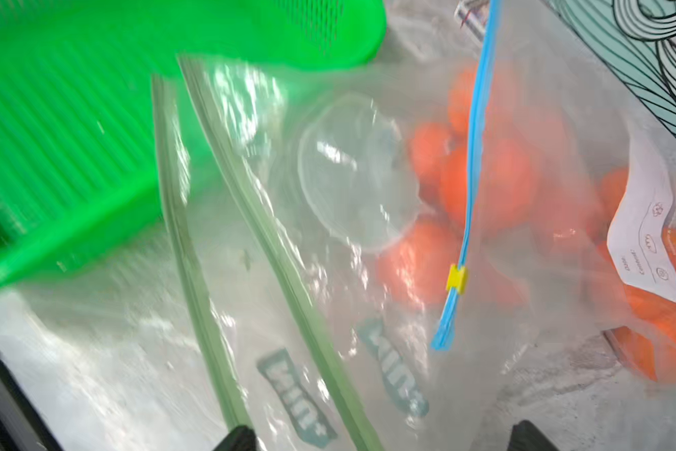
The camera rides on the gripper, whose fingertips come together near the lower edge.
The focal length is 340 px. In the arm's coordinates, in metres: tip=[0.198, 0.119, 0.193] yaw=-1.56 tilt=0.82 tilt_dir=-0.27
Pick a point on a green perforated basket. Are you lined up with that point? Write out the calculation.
Green perforated basket: at (27, 37)
Going straight down, the gripper lands at: (305, 392)
Error right in the picture ~ -0.265 m
Error up in the picture ~ 0.278 m
Picture right, in the arm's axes = (cos(yaw), sin(yaw)) = (cos(-1.56), sin(-1.56)) = (0.011, -1.000)
Picture up, in the arm's axes = (-sin(yaw), cos(yaw)) = (1.000, 0.011)
Move = error right * picture right + error up * picture up = -0.265 * (0.011, -1.000) + 0.278 * (1.000, 0.011) = (0.275, 0.268) m
New position = tip + move = (0.198, 0.119) + (0.275, 0.268) = (0.473, 0.387) m
Length of the move = sqrt(0.275**2 + 0.268**2) = 0.384 m
Lined up (within 0.02 m)? 0.384 >= 0.02, so no
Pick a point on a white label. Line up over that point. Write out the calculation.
White label: at (636, 247)
Going straight down, the gripper lands at: (305, 392)
Error right in the picture ~ 0.233 m
Error up in the picture ~ 0.101 m
Picture right, in the arm's axes = (cos(yaw), sin(yaw)) = (cos(-1.56), sin(-1.56)) = (0.011, -1.000)
Picture up, in the arm's axes = (-sin(yaw), cos(yaw)) = (1.000, 0.011)
Move = error right * picture right + error up * picture up = 0.233 * (0.011, -1.000) + 0.101 * (1.000, 0.011) = (0.104, -0.232) m
New position = tip + move = (0.198, 0.119) + (0.104, -0.232) = (0.302, -0.113) m
Length of the move = sqrt(0.104**2 + (-0.232)**2) = 0.254 m
Lined up before moving (within 0.02 m)? 0.254 >= 0.02, so no
